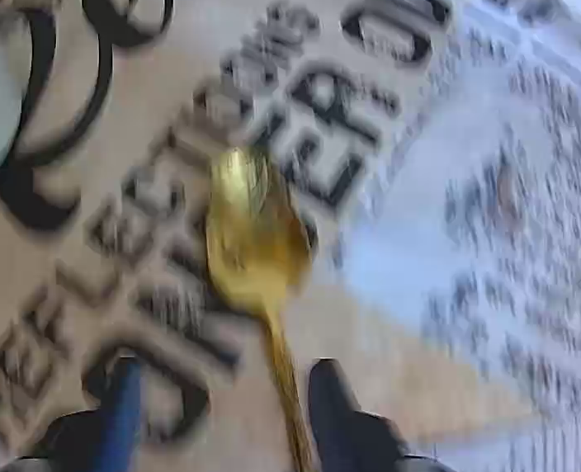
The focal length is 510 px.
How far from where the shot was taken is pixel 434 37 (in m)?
0.27

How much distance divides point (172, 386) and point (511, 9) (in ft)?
0.84

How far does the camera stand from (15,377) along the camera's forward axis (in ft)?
0.59

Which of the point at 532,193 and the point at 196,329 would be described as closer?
the point at 196,329

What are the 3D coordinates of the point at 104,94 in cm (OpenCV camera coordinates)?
(-9.0, -7.1, 23.2)

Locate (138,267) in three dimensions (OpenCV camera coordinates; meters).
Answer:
(-0.063, 0.013, 0.203)

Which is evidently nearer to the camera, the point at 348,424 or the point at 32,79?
the point at 348,424

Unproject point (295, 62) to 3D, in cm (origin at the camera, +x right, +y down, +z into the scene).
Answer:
(0.4, -8.9, 25.1)

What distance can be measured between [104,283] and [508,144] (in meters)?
0.21

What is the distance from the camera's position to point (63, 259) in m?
0.20

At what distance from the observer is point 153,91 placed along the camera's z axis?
0.23 m

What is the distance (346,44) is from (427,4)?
2.53 inches

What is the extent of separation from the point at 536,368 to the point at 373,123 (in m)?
0.14

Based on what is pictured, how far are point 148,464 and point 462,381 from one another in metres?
0.13

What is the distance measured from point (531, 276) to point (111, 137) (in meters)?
0.21

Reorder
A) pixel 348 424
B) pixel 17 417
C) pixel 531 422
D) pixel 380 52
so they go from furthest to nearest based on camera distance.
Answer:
pixel 380 52 → pixel 531 422 → pixel 17 417 → pixel 348 424

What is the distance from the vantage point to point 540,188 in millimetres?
241

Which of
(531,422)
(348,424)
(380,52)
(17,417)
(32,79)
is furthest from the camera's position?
(380,52)

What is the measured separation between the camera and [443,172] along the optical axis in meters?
0.24

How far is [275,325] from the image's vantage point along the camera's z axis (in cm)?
20.1

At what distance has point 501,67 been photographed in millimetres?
268

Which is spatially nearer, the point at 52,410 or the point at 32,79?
the point at 52,410

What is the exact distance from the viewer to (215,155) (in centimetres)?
22.6
